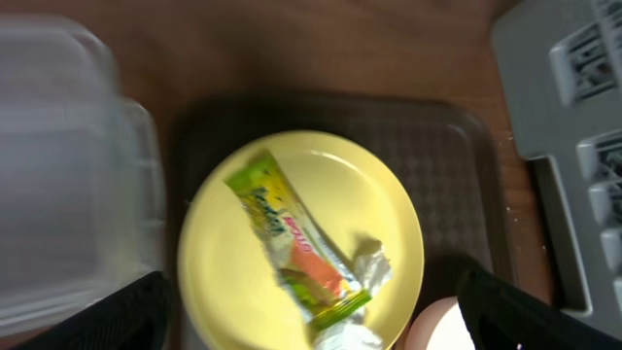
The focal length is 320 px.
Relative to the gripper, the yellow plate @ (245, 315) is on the left.
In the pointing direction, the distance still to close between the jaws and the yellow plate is 3.6 in.
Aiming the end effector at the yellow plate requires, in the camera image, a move down.
